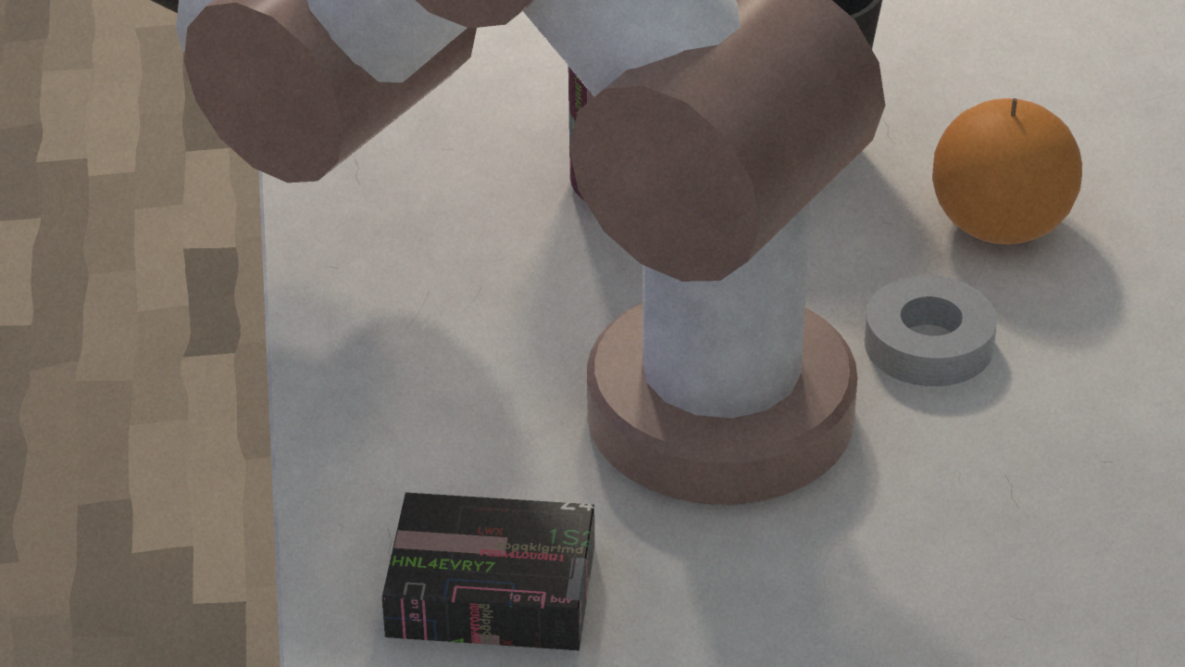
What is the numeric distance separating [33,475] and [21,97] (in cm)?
56.7

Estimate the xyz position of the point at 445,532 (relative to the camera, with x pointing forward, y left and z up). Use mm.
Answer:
(1297, 69, -93)

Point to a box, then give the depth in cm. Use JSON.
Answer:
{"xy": [490, 572], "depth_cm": 127.6}

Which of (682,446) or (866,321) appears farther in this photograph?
(866,321)

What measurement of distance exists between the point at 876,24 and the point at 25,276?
1.254 m

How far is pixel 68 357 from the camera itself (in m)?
2.471

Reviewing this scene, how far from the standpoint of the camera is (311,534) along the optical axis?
1336 millimetres

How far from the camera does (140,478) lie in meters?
2.348

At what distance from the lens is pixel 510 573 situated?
1275 mm

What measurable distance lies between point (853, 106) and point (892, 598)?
0.757ft

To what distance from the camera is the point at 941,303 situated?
144.3 centimetres

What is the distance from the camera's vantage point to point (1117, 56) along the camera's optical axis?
5.392ft

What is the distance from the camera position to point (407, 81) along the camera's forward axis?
1.394 m

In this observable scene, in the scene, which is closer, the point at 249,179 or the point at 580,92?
the point at 580,92

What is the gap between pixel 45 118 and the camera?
2.754m

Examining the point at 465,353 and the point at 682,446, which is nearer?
the point at 682,446

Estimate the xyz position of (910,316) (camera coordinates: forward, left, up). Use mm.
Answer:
(1447, -166, 9)

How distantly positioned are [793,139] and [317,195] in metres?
0.393
